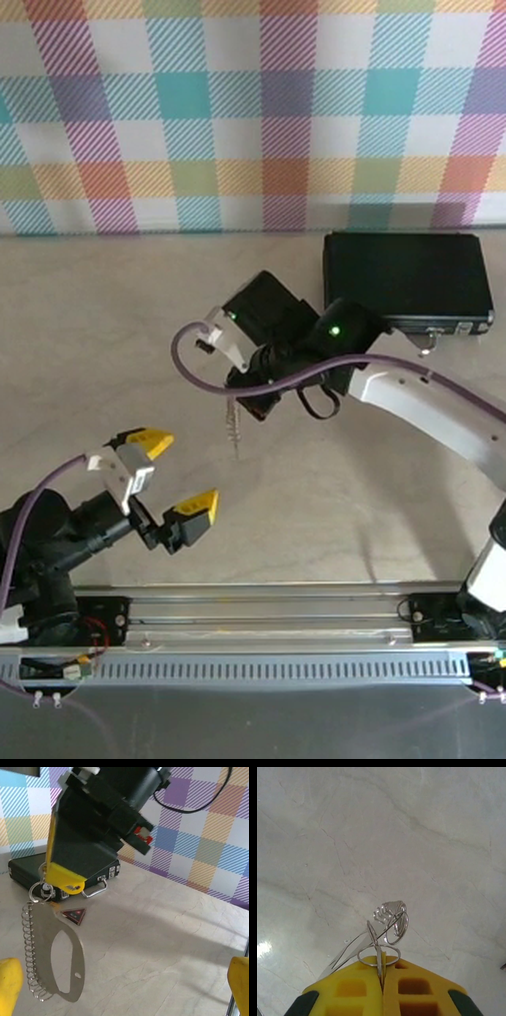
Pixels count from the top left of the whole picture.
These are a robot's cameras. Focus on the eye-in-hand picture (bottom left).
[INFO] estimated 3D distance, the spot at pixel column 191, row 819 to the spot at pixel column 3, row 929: 0.683 meters
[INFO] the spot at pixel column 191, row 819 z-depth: 0.737 meters
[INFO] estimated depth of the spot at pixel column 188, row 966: 0.419 meters
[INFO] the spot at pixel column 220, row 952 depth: 0.467 meters
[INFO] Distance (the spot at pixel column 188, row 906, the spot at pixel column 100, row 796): 0.550 meters
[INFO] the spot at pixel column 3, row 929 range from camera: 0.444 meters
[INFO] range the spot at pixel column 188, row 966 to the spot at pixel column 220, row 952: 0.103 meters
